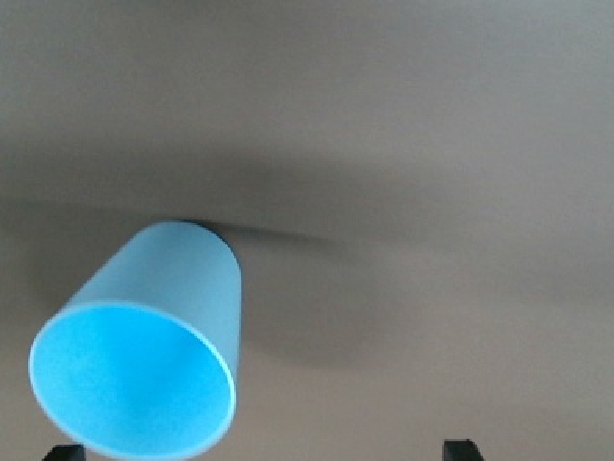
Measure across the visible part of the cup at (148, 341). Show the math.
True size ≈ 7.4 cm
Edge pixels: (37, 337), (238, 345)
Size in the image = sqrt((238 - 37)^2 + (345 - 337)^2) = 201 px
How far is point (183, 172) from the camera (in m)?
0.27
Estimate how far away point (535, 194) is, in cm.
26.4
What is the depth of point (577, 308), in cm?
29.0
